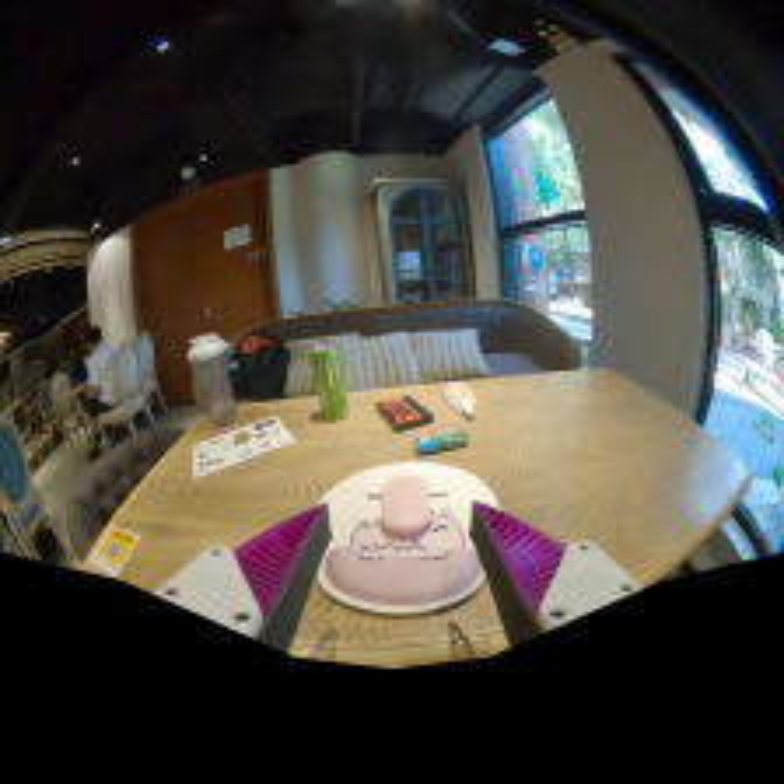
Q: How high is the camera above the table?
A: It's 27.6 cm up.
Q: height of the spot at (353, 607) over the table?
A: Its height is 0.0 cm.
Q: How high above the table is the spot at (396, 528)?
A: It's 1.8 cm up.
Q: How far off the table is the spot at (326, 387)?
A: It's 7.2 cm up.
